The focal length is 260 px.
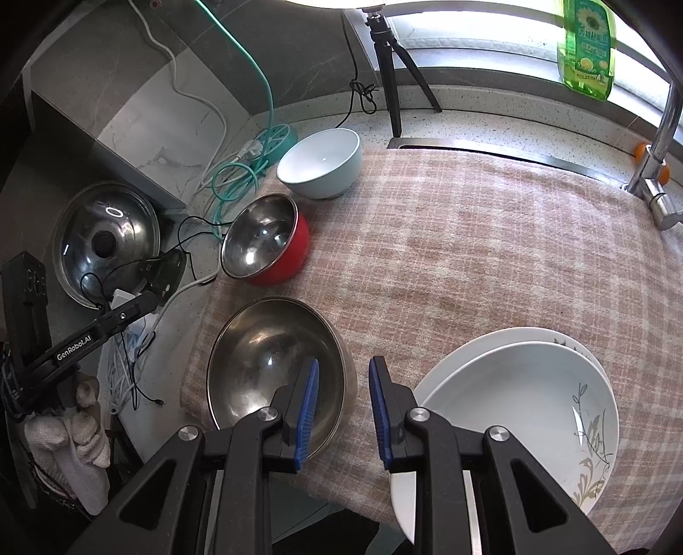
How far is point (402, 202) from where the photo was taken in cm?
28.2

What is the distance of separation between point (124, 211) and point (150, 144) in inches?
8.54

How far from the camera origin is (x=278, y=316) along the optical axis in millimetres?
232

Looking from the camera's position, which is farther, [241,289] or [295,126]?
[295,126]

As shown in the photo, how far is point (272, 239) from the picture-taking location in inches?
12.49

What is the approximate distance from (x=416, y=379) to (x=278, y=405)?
0.17m

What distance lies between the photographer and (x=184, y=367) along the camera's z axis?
38.9 centimetres

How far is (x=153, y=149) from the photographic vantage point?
1.196 ft

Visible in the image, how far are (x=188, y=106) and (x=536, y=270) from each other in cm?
67.5

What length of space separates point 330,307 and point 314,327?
0.06 metres

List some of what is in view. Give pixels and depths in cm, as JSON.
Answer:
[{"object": "pale bowl", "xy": [320, 162], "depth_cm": 32.1}, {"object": "red bowl", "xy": [267, 239], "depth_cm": 31.9}, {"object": "checked cloth", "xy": [491, 256], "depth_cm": 22.2}, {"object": "stacked white plates", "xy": [512, 397], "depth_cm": 16.7}, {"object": "big steel bowl", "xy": [278, 363], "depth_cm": 24.1}]

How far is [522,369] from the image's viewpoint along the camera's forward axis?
15.3 centimetres

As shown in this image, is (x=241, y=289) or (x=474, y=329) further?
(x=241, y=289)

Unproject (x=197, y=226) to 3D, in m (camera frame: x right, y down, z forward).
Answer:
(-0.319, -0.153, 0.502)

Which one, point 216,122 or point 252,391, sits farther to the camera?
point 216,122

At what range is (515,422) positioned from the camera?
6.43 inches

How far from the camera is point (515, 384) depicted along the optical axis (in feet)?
0.53

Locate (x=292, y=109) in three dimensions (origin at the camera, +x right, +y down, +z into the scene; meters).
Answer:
(-0.114, -0.420, 0.476)
